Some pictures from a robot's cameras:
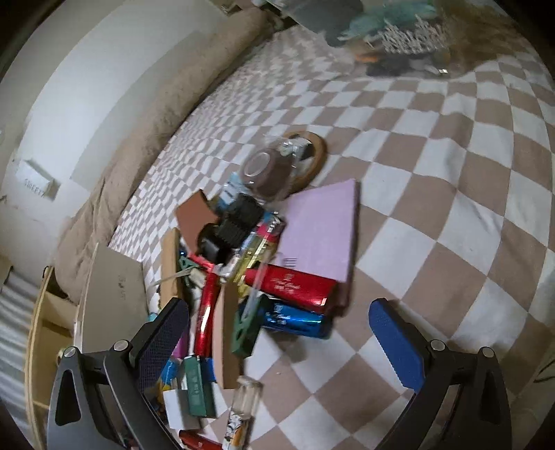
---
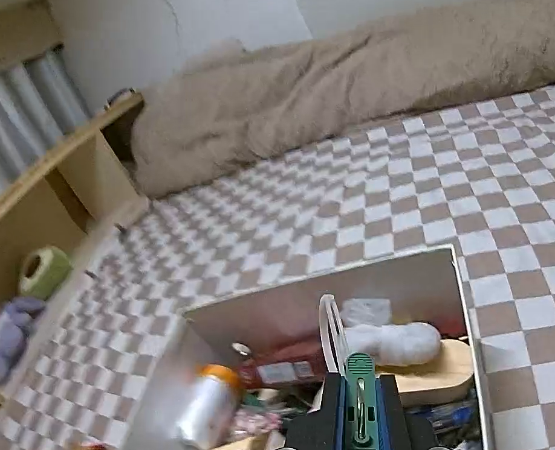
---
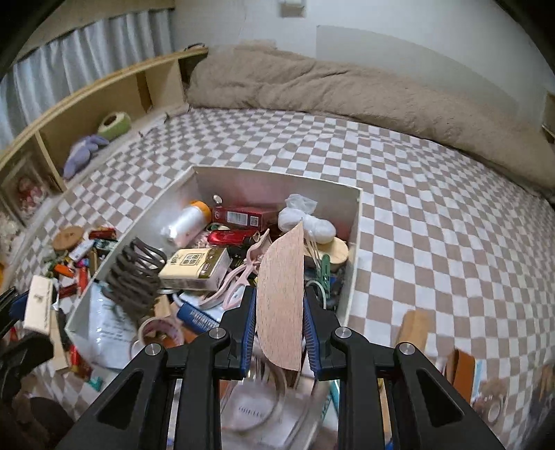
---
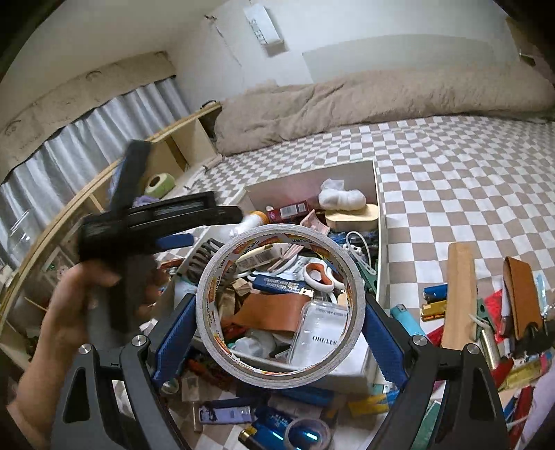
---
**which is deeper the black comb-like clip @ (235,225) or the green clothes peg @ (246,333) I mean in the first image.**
It would be the black comb-like clip.

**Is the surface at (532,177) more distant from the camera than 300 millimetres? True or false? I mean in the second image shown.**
True

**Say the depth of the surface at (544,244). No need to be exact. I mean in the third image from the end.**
327 millimetres.

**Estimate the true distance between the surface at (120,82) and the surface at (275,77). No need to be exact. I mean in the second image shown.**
Roughly 701 millimetres.

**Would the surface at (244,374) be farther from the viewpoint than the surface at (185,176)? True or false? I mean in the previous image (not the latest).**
False

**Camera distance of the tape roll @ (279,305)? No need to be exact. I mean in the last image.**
About 222 millimetres from the camera.

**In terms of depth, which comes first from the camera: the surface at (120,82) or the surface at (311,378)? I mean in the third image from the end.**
The surface at (311,378) is closer to the camera.

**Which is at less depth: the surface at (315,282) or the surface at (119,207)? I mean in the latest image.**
The surface at (119,207) is closest.

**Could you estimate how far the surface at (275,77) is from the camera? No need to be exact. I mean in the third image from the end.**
888 millimetres from the camera.

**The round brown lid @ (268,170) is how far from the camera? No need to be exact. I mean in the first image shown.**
189 millimetres.

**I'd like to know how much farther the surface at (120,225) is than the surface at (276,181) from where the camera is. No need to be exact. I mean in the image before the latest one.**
Estimated 92 millimetres.

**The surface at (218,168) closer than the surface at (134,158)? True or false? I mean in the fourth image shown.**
False

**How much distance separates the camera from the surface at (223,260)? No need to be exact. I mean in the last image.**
It's about 114 millimetres away.

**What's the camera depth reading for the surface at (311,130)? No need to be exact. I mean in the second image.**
It's about 854 millimetres away.

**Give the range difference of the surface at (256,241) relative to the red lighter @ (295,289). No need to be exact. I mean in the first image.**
62 millimetres behind.

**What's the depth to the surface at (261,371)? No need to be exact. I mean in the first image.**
138 millimetres or so.

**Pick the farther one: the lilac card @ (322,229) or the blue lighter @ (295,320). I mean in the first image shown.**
It's the lilac card.

